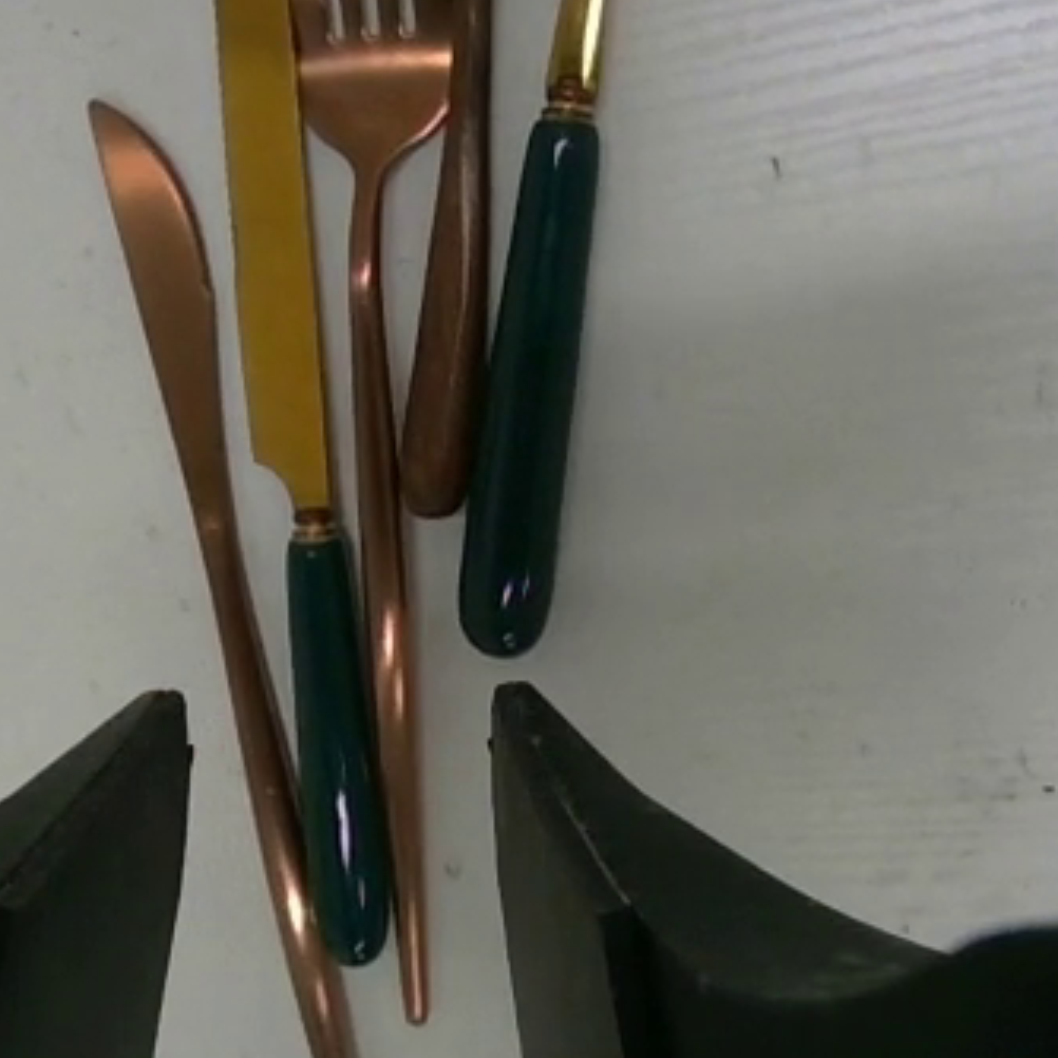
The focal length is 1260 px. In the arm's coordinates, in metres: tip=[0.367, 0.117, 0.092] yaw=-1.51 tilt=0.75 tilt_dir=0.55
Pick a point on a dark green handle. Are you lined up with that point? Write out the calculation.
Dark green handle: pixel (536, 359)
Where the gripper would land if lowered straight down: (499, 593)
Error right in the image ≈ 0.006 m
Error up in the image ≈ 0.038 m
Image right, in the arm's axes = (cos(yaw), sin(yaw)) = (cos(-1.51), sin(-1.51)) = (0.061, -0.998)
Image up, in the arm's axes = (-sin(yaw), cos(yaw)) = (0.998, 0.061)
Move = error right * image right + error up * image up = 0.006 * (0.061, -0.998) + 0.038 * (0.998, 0.061) = (0.038, -0.004) m
Target = tip + move = (0.367, 0.117) + (0.038, -0.004) = (0.405, 0.113) m
Length of the move = sqrt(0.038^2 + (-0.004)^2) = 0.038 m
Lined up (within 0.02 m)? 0.038 >= 0.02, so no
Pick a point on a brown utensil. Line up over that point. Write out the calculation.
Brown utensil: pixel (156, 216)
Where the gripper would land if lowered straight down: (499, 593)
Error right in the image ≈ -0.063 m
Error up in the image ≈ 0.061 m
Image right, in the arm's axes = (cos(yaw), sin(yaw)) = (cos(-1.51), sin(-1.51)) = (0.061, -0.998)
Image up, in the arm's axes = (-sin(yaw), cos(yaw)) = (0.998, 0.061)
Move = error right * image right + error up * image up = -0.063 * (0.061, -0.998) + 0.061 * (0.998, 0.061) = (0.057, 0.067) m
Target = tip + move = (0.367, 0.117) + (0.057, 0.067) = (0.424, 0.184) m
Length of the move = sqrt(0.057^2 + 0.067^2) = 0.088 m
Already lined up (within 0.02 m)? 0.088 >= 0.02, so no
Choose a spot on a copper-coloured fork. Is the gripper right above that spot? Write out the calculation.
Copper-coloured fork: pixel (372, 52)
Where the gripper would land if lowered straight down: (499, 593)
Error right in the image ≈ -0.021 m
Error up in the image ≈ 0.084 m
Image right, in the arm's axes = (cos(yaw), sin(yaw)) = (cos(-1.51), sin(-1.51)) = (0.061, -0.998)
Image up, in the arm's axes = (-sin(yaw), cos(yaw)) = (0.998, 0.061)
Move = error right * image right + error up * image up = -0.021 * (0.061, -0.998) + 0.084 * (0.998, 0.061) = (0.083, 0.026) m
Target = tip + move = (0.367, 0.117) + (0.083, 0.026) = (0.450, 0.143) m
Length of the move = sqrt(0.083^2 + 0.026^2) = 0.087 m
Lined up (within 0.02 m)? 0.087 >= 0.02, so no
